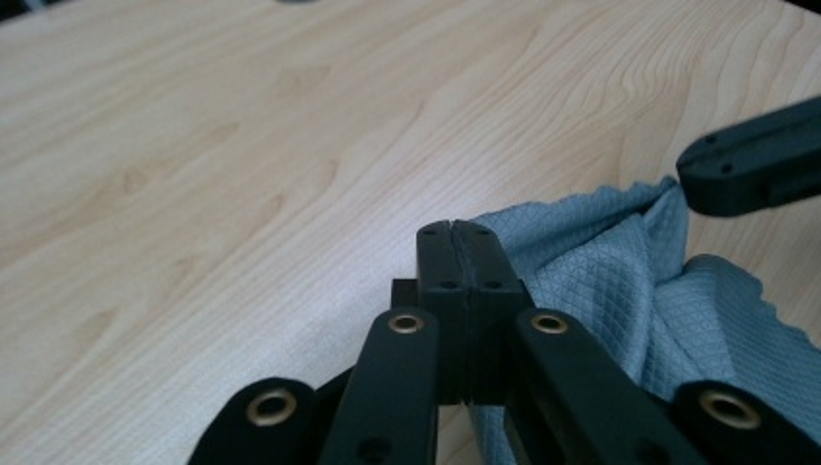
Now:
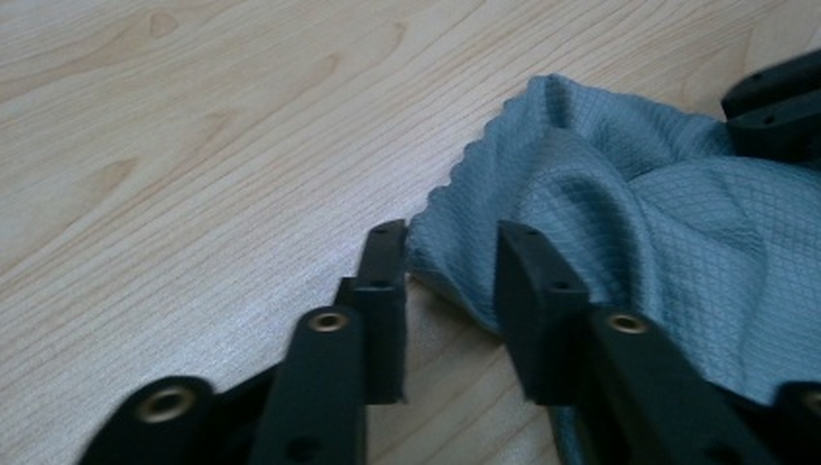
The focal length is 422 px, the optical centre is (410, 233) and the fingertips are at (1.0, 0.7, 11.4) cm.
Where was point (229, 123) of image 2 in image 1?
[192, 267]
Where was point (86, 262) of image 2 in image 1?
[75, 409]
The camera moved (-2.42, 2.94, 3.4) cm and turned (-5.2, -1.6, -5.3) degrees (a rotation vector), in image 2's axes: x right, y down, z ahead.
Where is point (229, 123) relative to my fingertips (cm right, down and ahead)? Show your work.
Same point in image 1: (192, 267)
Lens distortion: small
Without the rotation = (192, 267) rotated by (5.2, 1.6, 5.3) degrees = (207, 209)
Disparity in y = 209 - 123 = 86 px
Pixels from centre = 209 - 233 = -24 px
Depth = (focal length × move down - pixels from centre × move ahead) / disparity = (422 × 2.94 - (-24) × 3.4) / 86 = (1240.68 - (-81.6)) / 86 = 1322.28 / 86 = 15.4 cm
Right of the camera = (x - centre x) × depth / focal length = (229 - 410) × 15.4 / 422 = -6.6 cm
Down from the camera = (y - centre y) × depth / focal length = (123 - 233) × 15.4 / 422 = -4.0 cm
Offset = (right, down, depth) - fingertips = (-6.6, -4.0, 15.4) - (1.0, 0.7, 11.4) = (-7.6, -4.7, 4.0) cm
Between the fingers? no
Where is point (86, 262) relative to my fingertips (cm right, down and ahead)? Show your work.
Same point in image 1: (75, 409)
Lens distortion: small
Without the rotation = (75, 409) rotated by (5.2, 1.6, 5.3) degrees = (91, 333)
Disparity in y = 333 - 262 = 71 px
Pixels from centre = 333 - 233 = 100 px
Depth = (focal length × move down - pixels from centre × move ahead) / disparity = (422 × 2.94 - 100 × 3.4) / 71 = (1240.68 - 340) / 71 = 900.68 / 71 = 12.7 cm
Right of the camera ≈ -9.9 cm
Down from the camera ≈ 0.9 cm
Offset = (right, down, depth) - fingertips = (-9.9, 0.9, 12.7) - (1.0, 0.7, 11.4) = (-10.9, 0.2, 1.3) cm
Between the fingers? no
